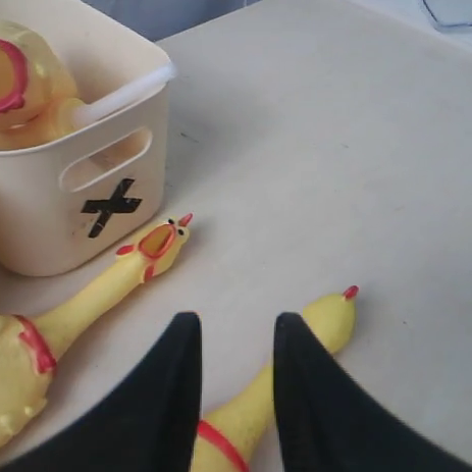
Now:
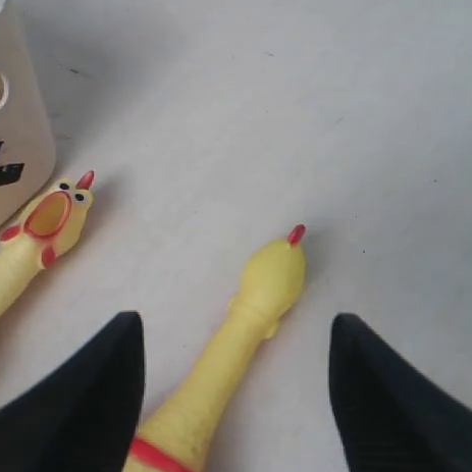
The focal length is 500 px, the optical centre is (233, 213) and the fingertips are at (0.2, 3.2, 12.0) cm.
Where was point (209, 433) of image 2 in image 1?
[257, 434]
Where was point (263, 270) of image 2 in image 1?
[320, 315]
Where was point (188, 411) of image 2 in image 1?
[244, 411]
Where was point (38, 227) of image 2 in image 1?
[147, 249]
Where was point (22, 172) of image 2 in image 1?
[139, 206]
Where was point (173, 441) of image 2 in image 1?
[232, 431]
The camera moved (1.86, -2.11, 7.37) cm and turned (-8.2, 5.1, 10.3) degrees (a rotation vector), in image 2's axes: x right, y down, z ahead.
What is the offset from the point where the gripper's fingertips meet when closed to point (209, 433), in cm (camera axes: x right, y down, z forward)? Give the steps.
In image 1: (257, 434)
Lens distortion: small
Without the rotation = (257, 434) rotated by (8.2, -5.1, -10.3) degrees = (243, 349)
Disparity in y = 349 - 433 = -84 px
Pixels from centre = 349 - 213 = 136 px
Depth = (focal length * move down - pixels from centre * move ahead) / disparity = (500 * (-2.11) - 136 * 7.37) / (-84) = (-1055 - 1002.32) / (-84) = -2057.32 / (-84) = 24.5 cm
Right of the camera = (x - centre x) * depth / focal length = (209 - 233) * 24.5 / 500 = -1.2 cm
Down from the camera = (y - centre y) * depth / focal length = (433 - 213) * 24.5 / 500 = 10.8 cm
From the fingertips = (right, down, depth) - fingertips = (-1.2, 10.8, 24.5) - (0.2, 3.2, 12.0) = (-1.4, 7.6, 12.5) cm
Between the fingers? no
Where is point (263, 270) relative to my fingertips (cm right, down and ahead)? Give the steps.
In image 1: (320, 315)
Lens distortion: small
Without the rotation = (320, 315) rotated by (8.2, -5.1, -10.3) degrees = (284, 229)
Disparity in y = 229 - 270 = -41 px
Pixels from centre = 229 - 213 = 16 px
Depth = (focal length * move down - pixels from centre * move ahead) / disparity = (500 * (-2.11) - 16 * 7.37) / (-41) = (-1055 - 117.92) / (-41) = -1172.92 / (-41) = 28.6 cm
Right of the camera = (x - centre x) * depth / focal length = (263 - 233) * 28.6 / 500 = 1.7 cm
Down from the camera = (y - centre y) * depth / focal length = (270 - 213) * 28.6 / 500 = 3.3 cm
From the fingertips = (right, down, depth) - fingertips = (1.7, 3.3, 28.6) - (0.2, 3.2, 12.0) = (1.5, 0.1, 16.6) cm
Between the fingers? no
